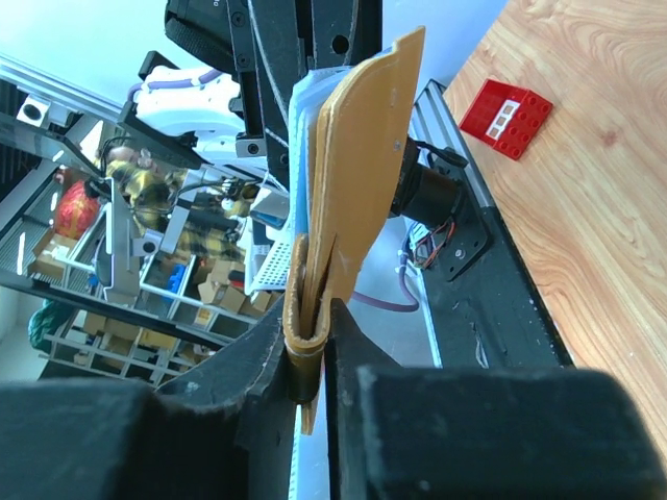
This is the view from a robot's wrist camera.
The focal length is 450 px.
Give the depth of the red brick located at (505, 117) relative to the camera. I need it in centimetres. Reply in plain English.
Measured from the camera, the red brick located at (505, 117) is 45.0 centimetres away.

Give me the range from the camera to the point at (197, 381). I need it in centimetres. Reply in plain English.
Seen from the camera, the point at (197, 381) lies at a depth of 7.6 centimetres.

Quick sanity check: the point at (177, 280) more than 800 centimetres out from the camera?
no

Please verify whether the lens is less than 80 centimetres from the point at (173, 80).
yes

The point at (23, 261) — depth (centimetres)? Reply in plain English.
Along the camera's viewing axis, the point at (23, 261) is 438.1 centimetres out.

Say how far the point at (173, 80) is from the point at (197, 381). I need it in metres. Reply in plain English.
The 3D distance between the point at (173, 80) and the point at (197, 381) comes to 0.448 metres.

